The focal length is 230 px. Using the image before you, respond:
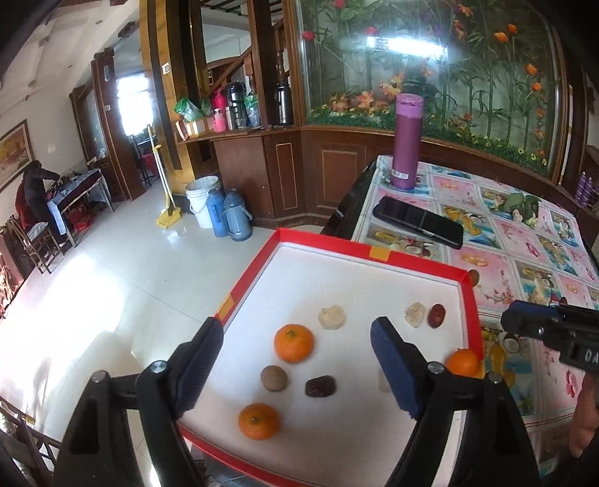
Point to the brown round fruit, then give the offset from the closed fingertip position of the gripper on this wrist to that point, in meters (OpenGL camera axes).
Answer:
(274,378), offset (-0.017, -0.062, -0.037)

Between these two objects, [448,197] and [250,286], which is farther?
[448,197]

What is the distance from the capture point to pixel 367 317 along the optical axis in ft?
0.75

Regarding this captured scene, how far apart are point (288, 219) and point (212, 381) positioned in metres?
1.56

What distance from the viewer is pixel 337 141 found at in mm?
1258

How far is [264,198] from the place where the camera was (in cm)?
158.0

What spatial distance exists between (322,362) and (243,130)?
1.56m

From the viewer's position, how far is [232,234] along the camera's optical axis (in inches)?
64.99

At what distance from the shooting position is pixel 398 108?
375 millimetres

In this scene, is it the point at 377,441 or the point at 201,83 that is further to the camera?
the point at 201,83

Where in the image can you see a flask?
[406, 142]

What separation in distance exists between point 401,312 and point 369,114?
4.313ft

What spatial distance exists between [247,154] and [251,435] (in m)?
1.52

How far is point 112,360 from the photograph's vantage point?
3.127 ft

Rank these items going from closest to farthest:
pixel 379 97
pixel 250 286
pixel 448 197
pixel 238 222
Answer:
pixel 250 286 < pixel 448 197 < pixel 379 97 < pixel 238 222

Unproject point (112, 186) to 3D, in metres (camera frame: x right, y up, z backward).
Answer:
(-2.927, 1.138, -2.660)

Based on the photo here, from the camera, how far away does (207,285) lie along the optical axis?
136.1 cm

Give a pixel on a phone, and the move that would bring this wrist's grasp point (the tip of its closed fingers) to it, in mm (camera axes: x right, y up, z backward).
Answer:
[417, 221], offset (209, 98, -223)

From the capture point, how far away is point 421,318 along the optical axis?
0.680 ft

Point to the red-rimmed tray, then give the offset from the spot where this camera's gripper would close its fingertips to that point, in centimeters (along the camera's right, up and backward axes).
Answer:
(377, 253), offset (10.2, 4.1, -14.3)

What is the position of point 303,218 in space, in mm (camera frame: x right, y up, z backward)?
(57, 301, -1714)
